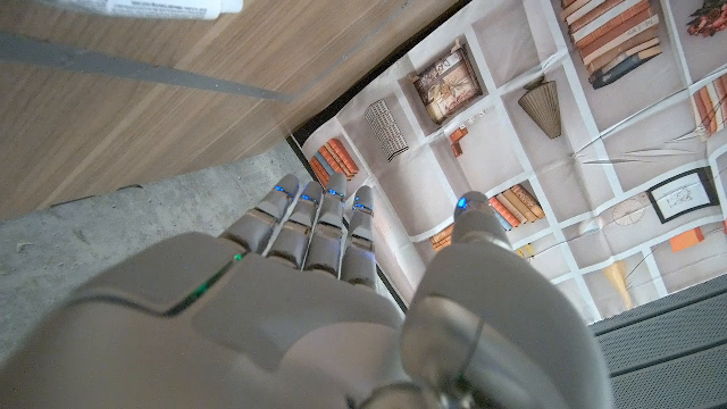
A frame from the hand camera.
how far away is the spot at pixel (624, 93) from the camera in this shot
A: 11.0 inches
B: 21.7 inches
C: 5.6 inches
B

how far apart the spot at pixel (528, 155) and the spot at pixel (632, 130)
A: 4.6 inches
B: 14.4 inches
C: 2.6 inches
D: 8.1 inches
D

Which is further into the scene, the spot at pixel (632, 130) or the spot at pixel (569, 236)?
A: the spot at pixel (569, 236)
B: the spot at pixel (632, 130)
A

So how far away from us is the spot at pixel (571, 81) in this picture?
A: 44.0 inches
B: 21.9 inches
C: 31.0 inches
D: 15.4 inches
B

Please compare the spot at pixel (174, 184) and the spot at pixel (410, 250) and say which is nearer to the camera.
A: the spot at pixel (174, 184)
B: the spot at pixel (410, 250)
A

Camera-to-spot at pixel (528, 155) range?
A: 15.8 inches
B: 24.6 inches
B

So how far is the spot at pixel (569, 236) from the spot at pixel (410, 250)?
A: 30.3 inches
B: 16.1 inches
B

